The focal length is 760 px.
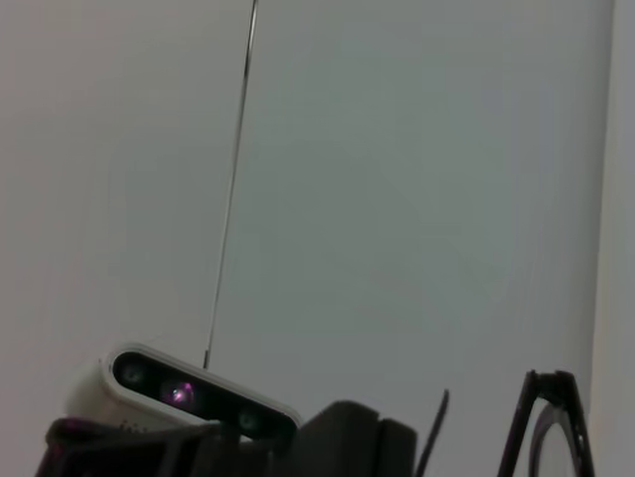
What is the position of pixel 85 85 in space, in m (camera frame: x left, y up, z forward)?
(0.205, 0.135, 0.690)

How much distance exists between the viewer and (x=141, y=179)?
2.268 feet

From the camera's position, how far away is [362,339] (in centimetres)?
71.2

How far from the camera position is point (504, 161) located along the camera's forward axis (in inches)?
29.73

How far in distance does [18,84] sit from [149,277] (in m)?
0.202

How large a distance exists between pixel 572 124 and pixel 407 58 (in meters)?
0.183

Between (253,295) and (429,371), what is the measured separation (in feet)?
0.594

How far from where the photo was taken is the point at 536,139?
76.4 centimetres

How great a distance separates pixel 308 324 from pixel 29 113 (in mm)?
306

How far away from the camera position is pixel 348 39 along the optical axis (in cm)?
73.8

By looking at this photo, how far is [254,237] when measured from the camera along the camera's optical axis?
704 millimetres

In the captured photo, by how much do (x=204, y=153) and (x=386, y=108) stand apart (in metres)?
0.180

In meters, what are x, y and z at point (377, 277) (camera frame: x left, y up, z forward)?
(-0.057, -0.037, 0.720)

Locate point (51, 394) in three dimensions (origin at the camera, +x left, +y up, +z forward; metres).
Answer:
(0.223, -0.131, 0.660)

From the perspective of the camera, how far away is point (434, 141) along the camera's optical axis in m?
0.744

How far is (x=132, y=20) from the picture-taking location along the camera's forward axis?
70.0cm

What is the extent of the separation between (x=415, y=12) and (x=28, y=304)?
44.9cm

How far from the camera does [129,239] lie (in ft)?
2.246
